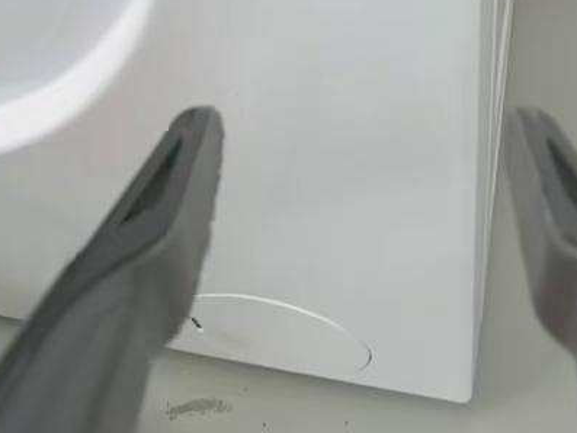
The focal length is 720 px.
Between the surface at (282, 256) and the surface at (569, 198), the lens is nearest to the surface at (569, 198).
For the surface at (375, 83) versus the surface at (101, 276), closer to the camera is the surface at (101, 276).
From the lens, the surface at (77, 292) is about 81 millimeters away.
Relative to the camera, the surface at (118, 172) sits at a depth of 315 millimeters.
The depth of the surface at (358, 301) is 366 millimeters.
